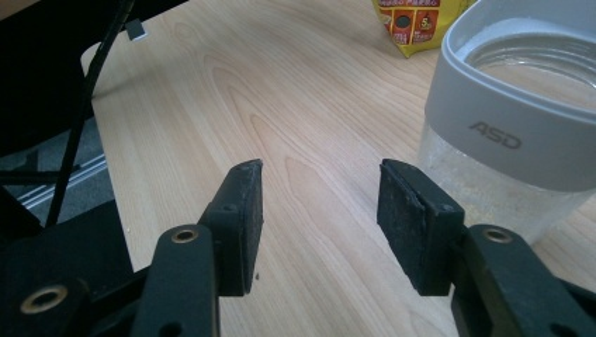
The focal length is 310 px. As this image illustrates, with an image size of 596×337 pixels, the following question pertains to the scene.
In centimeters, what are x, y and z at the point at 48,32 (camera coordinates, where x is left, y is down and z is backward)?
(74.5, -40.5, -90.9)

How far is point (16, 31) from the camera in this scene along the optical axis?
34.63 inches

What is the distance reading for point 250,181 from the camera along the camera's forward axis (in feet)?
0.299

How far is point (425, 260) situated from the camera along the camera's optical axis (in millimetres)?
75

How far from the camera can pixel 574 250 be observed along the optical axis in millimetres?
159

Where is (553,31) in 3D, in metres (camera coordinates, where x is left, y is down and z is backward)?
(-0.111, -0.059, -0.132)

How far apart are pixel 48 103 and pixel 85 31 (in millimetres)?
312

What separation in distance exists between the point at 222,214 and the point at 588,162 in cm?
11.4

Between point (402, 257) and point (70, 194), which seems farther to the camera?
point (70, 194)

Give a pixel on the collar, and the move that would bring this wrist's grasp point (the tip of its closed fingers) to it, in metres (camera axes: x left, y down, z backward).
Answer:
[522, 134], offset (-0.067, -0.018, 0.011)

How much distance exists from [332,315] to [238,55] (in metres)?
0.263

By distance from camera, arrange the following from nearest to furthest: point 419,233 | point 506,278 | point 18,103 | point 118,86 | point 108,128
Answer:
point 506,278
point 419,233
point 108,128
point 118,86
point 18,103

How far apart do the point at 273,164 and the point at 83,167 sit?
4.093 feet

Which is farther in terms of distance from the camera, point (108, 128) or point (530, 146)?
point (108, 128)

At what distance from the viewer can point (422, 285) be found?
7.7 centimetres

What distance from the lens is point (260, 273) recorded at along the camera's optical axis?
0.597 ft

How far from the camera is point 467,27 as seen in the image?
0.127m

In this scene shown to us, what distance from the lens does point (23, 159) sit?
1216 mm
